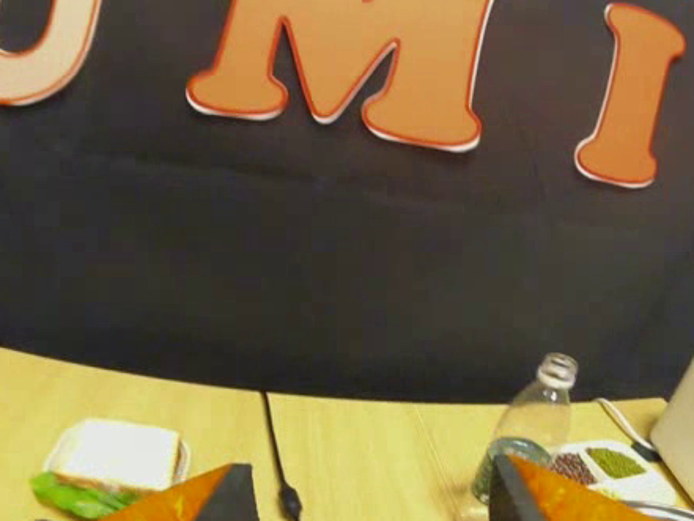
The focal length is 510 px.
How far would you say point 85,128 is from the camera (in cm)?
52.9

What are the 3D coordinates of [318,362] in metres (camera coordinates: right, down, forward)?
(-0.040, 0.163, 0.690)

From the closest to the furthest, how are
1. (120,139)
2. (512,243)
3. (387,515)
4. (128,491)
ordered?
(128,491), (387,515), (120,139), (512,243)

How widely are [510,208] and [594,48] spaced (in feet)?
0.90

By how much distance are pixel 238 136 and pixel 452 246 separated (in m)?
0.31

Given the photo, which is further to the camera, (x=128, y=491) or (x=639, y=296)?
(x=639, y=296)

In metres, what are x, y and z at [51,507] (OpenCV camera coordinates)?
(-0.273, 0.260, 0.351)

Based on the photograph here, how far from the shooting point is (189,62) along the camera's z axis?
51.5 centimetres

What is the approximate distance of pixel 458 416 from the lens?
2.113 ft

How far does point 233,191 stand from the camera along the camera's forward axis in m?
0.58

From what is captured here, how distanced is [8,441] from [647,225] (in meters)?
0.89

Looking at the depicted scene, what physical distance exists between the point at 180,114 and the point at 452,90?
32.2cm

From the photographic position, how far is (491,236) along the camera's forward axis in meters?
0.63

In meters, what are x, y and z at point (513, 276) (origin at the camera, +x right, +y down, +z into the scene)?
(0.228, 0.026, 0.661)

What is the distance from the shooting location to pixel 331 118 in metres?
0.56

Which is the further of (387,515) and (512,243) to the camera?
(512,243)

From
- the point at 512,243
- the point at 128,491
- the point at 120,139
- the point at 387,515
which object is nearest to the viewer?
the point at 128,491

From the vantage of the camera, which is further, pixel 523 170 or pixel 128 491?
pixel 523 170

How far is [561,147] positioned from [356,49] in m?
0.30

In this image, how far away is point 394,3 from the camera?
0.51m

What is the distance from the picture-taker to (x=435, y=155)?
23.03 inches

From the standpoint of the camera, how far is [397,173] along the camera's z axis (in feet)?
1.94

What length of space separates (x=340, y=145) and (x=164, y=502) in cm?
51.0
